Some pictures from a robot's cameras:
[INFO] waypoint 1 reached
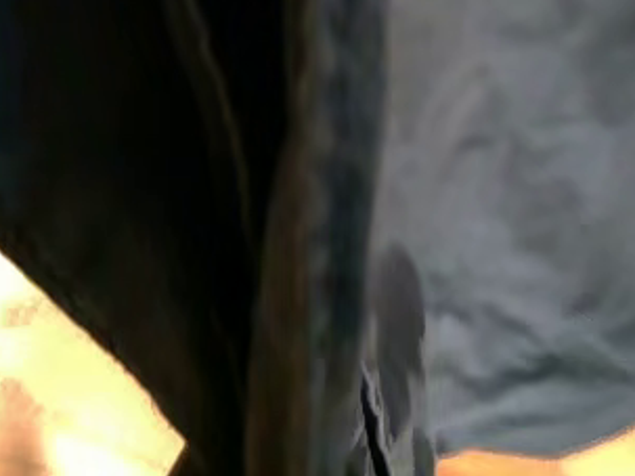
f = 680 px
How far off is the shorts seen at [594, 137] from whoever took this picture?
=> 333 mm
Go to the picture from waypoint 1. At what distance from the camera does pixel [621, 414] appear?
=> 387 mm
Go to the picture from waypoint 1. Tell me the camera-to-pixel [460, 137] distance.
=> 303 mm
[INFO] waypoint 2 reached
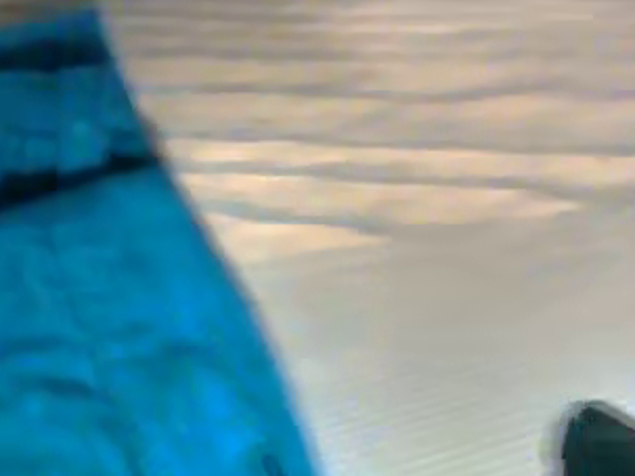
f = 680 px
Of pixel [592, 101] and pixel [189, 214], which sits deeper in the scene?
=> Pixel [592, 101]
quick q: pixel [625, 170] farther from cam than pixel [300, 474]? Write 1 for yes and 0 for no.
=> 1
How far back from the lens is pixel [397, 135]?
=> 267 mm
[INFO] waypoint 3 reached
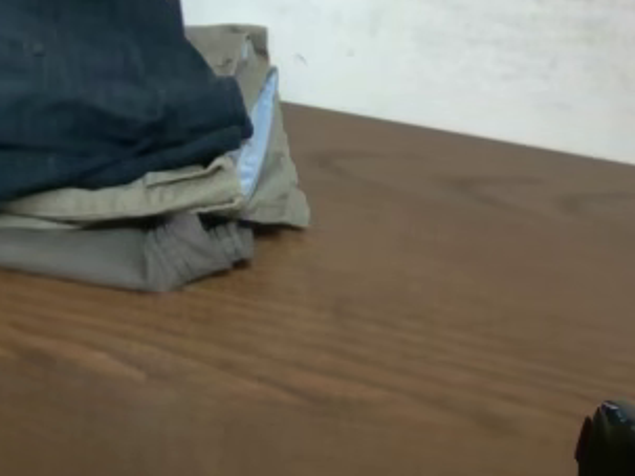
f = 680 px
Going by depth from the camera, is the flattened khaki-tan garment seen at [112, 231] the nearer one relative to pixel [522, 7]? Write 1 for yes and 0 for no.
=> 1
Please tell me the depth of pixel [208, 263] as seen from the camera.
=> 373 mm
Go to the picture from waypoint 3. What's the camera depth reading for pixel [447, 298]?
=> 421 mm
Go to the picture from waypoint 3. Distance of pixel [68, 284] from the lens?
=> 355 mm
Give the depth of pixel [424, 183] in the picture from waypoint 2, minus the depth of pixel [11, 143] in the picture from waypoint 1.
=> 56 mm
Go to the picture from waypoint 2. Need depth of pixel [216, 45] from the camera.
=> 235 mm
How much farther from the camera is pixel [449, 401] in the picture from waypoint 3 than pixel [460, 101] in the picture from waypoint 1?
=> 53 mm
